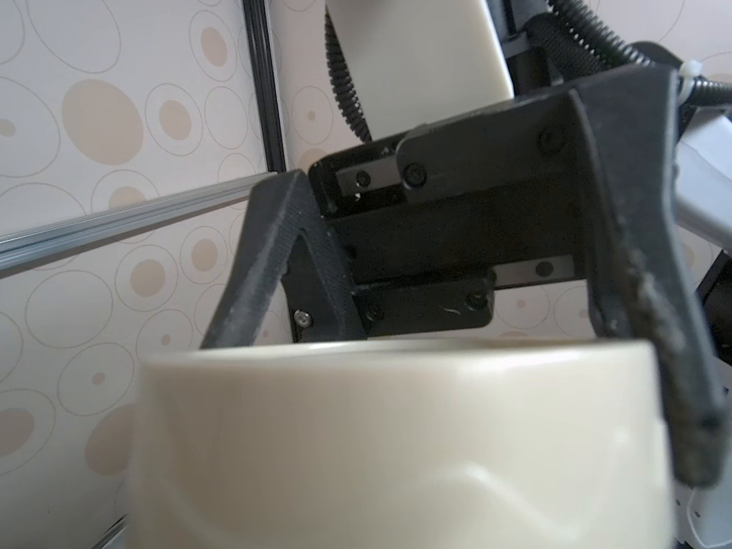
Taking the surface at (x=27, y=54) as the closer one, how much farther is the surface at (x=176, y=227), in centimeters? Tell me briefly.
Approximately 19.5 cm.
Taking the surface at (x=609, y=172) as the closer one, how much farther is the surface at (x=713, y=115), in centimeters? Tell me briefly.
Approximately 12.2 cm.
Taking the surface at (x=484, y=126) as the closer one, how much farther is the surface at (x=373, y=306), in centimeters? Tell me briefly.
Approximately 4.8 cm.
Along the viewing direction, how far away is the surface at (x=11, y=366), in centimeters? Tell me briefly.
50.7 cm.
